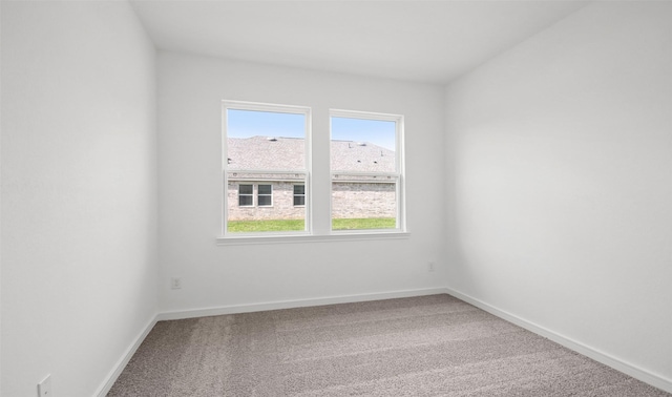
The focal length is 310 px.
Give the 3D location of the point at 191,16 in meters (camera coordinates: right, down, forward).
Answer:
(-1.17, -1.47, 2.49)

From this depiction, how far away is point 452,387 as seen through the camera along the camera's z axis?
6.47 feet

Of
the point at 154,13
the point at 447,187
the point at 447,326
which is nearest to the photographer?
the point at 154,13

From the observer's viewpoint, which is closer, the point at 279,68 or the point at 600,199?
the point at 600,199

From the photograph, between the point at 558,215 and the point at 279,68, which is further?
the point at 279,68

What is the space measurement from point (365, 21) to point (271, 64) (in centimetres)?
123

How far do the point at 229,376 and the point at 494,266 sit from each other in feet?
8.86

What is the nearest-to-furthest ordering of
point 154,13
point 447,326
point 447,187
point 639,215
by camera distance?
point 639,215 < point 154,13 < point 447,326 < point 447,187

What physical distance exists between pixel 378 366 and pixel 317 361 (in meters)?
0.45

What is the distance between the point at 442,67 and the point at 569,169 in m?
1.73

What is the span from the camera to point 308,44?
9.61 ft

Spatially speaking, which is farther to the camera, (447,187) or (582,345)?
(447,187)

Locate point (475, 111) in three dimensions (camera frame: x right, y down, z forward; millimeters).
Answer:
(1579, -983, 3490)

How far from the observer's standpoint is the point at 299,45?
295cm

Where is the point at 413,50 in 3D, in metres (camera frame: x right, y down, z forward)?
(0.77, -1.48, 3.07)

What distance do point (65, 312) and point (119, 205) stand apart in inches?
33.1

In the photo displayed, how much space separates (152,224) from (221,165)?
0.86m

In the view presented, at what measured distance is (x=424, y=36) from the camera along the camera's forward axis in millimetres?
2799

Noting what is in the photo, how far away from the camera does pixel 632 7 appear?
81.3 inches

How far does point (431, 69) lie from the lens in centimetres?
352

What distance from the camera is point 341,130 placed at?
373 centimetres

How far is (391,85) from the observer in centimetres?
379

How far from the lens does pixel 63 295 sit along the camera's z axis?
4.82 feet
